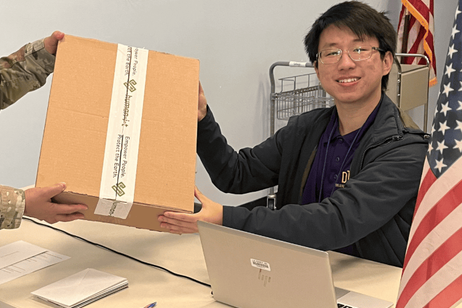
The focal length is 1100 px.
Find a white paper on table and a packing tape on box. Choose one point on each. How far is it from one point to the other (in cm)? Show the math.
White paper on table: at (5, 272), depth ~ 247.0 cm
Packing tape on box: at (123, 133), depth ~ 232.9 cm
Difference in the image plane ~ 40.4 cm
Depth difference = 247.0 - 232.9 = 14.1 cm
Total distance = sqrt(difference in the image plane**2 + depth difference**2) = sqrt(40.4**2 + 14.1**2) = 42.8 cm
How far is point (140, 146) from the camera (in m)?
2.323
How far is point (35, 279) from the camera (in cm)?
243.3
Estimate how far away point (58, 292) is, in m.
2.330
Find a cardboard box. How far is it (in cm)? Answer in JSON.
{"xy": [96, 121], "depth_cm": 233.8}
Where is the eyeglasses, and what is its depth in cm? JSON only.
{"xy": [352, 53], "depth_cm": 248.1}
